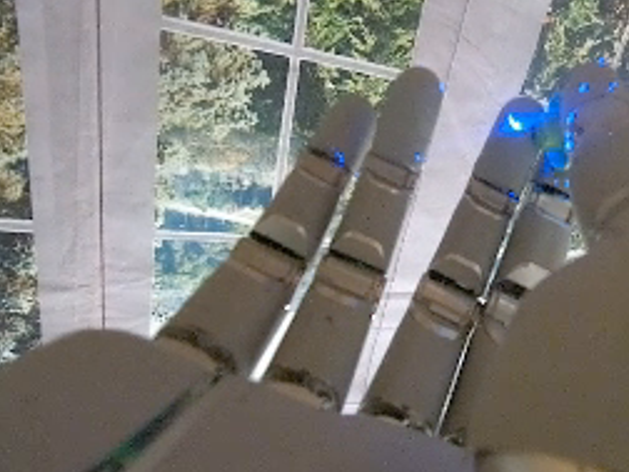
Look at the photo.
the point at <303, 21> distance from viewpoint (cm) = 55.1
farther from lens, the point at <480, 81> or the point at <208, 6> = point at <480, 81>
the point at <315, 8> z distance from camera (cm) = 54.7
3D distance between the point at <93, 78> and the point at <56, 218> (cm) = 13.3
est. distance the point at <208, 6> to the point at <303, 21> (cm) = 8.0
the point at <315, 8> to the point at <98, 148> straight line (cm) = 22.8
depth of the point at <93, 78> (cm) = 54.6
